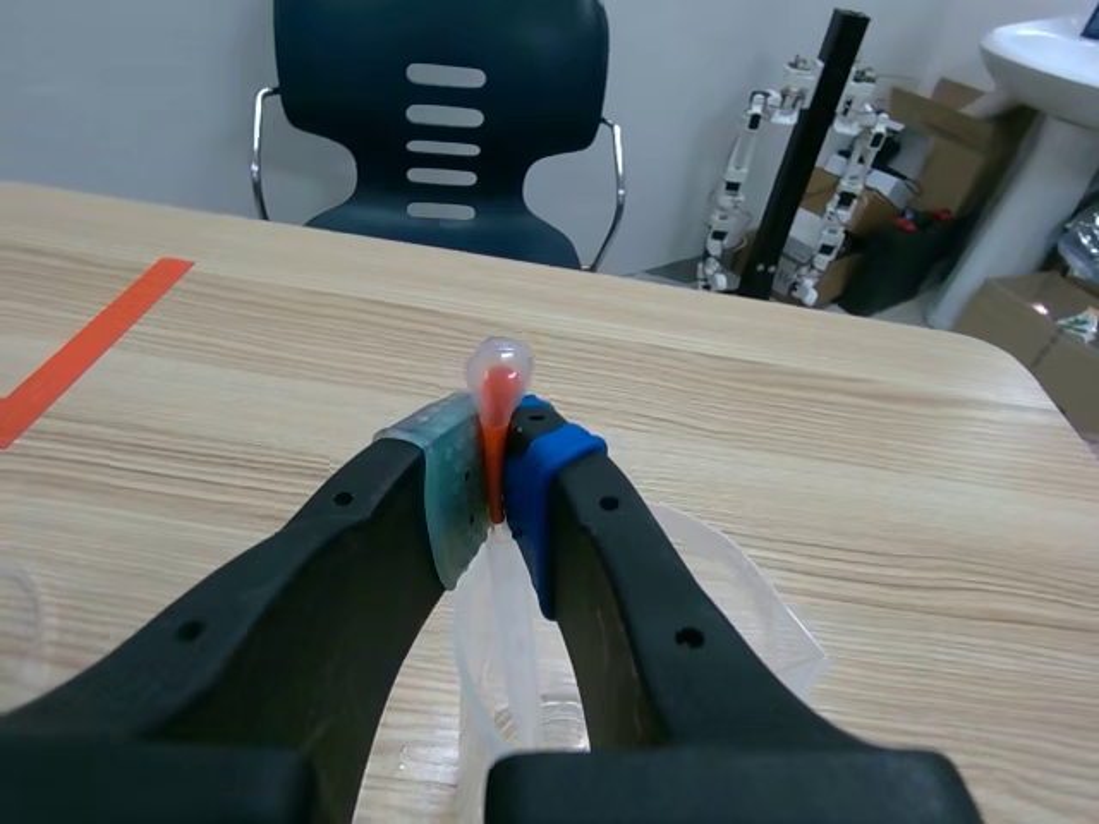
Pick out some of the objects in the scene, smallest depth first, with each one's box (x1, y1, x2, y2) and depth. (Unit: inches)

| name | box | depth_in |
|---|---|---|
| clear plastic cup | [0, 554, 45, 712] | 8.7 |
| dark blue chair | [251, 0, 625, 268] | 38.8 |
| white pedestal sink | [927, 19, 1099, 330] | 61.6 |
| cardboard box | [955, 273, 1099, 434] | 67.8 |
| cardboard box | [890, 79, 1034, 216] | 72.0 |
| cardboard box | [800, 167, 907, 237] | 72.1 |

